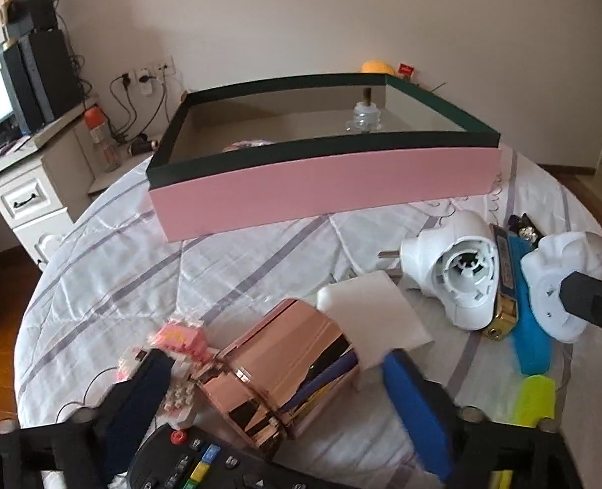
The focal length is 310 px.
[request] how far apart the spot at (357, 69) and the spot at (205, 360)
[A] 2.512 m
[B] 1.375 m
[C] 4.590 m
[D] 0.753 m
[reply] [B] 1.375 m
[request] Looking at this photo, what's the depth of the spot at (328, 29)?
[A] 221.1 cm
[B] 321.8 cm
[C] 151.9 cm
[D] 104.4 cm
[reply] [D] 104.4 cm
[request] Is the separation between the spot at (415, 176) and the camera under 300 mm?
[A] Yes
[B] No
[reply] [A] Yes
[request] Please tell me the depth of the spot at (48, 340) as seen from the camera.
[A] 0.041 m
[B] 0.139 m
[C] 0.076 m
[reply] [B] 0.139 m
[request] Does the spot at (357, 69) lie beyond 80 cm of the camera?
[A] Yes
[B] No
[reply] [A] Yes
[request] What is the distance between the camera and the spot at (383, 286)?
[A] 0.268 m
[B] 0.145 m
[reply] [B] 0.145 m
